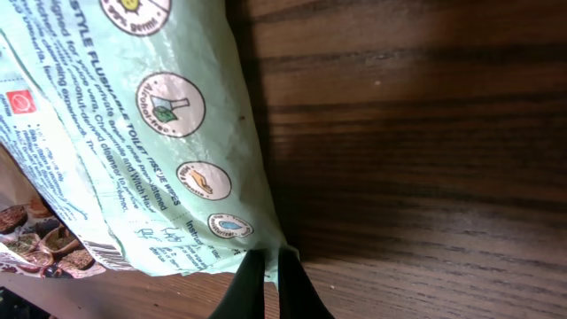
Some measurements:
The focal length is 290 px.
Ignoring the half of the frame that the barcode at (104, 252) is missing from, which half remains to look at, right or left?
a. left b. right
a.
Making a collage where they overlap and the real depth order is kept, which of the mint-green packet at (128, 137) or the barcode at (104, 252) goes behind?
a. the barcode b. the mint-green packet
a.
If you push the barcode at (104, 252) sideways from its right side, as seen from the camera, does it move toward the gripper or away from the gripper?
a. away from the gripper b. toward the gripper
a.
